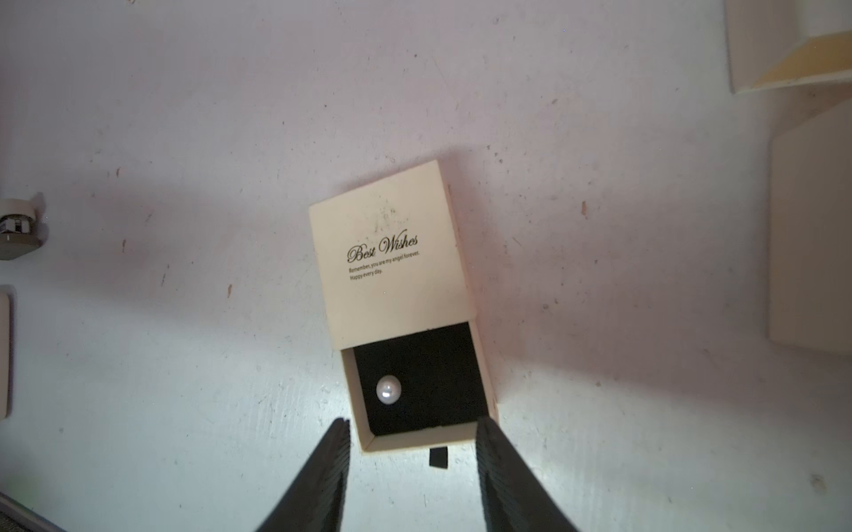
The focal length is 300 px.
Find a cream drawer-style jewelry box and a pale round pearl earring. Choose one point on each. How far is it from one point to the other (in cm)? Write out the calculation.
Cream drawer-style jewelry box: at (400, 309), depth: about 15.8 cm
Pale round pearl earring: at (388, 389), depth: about 16.2 cm
Offset in the image plane: about 4.1 cm
Depth offset = 16.2 - 15.8 = 0.4 cm
Distance = sqrt(offset in the image plane^2 + depth offset^2) = sqrt(4.1^2 + 0.4^2) = 4.1 cm
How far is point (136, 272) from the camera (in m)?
0.251
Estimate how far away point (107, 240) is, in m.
0.263
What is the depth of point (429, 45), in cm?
20.3
